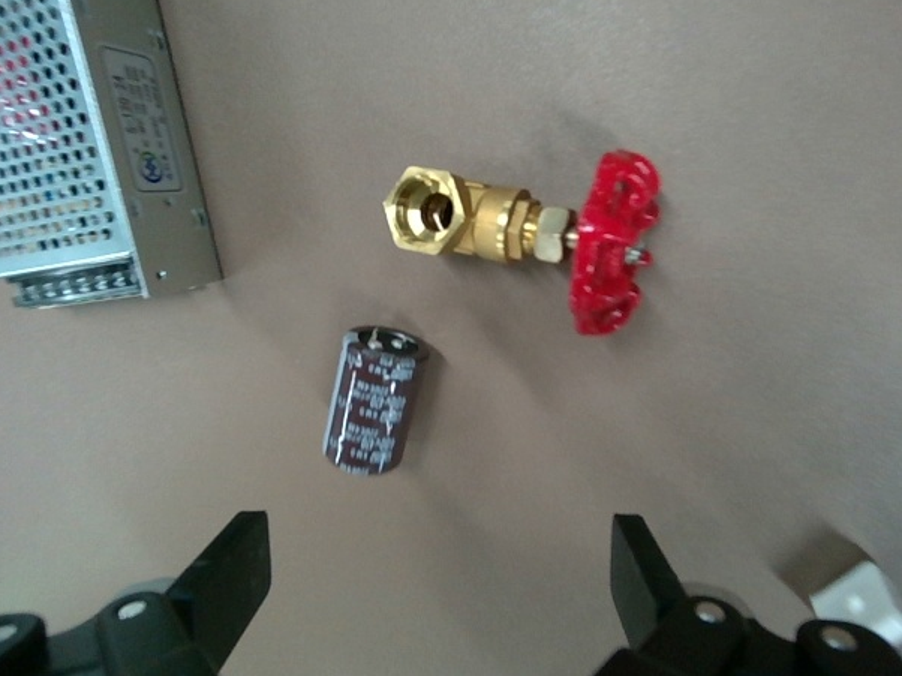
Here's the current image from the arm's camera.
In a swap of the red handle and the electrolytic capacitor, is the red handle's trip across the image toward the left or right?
Left
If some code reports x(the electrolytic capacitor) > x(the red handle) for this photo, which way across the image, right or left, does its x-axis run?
Left
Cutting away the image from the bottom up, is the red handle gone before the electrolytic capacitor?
No
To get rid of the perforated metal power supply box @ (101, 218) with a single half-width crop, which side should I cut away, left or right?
Left
